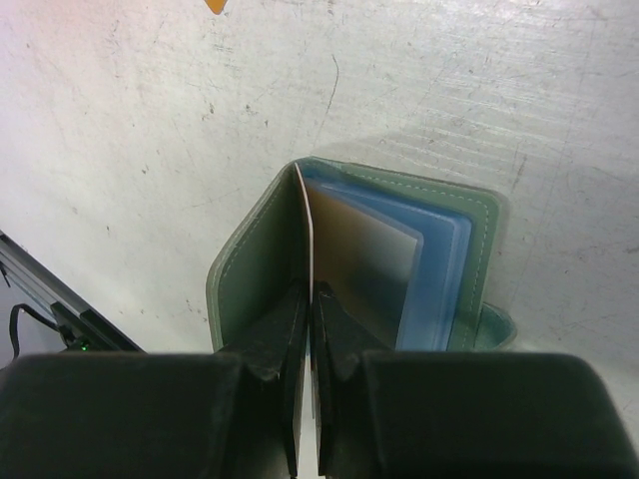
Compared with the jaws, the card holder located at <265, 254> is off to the left.
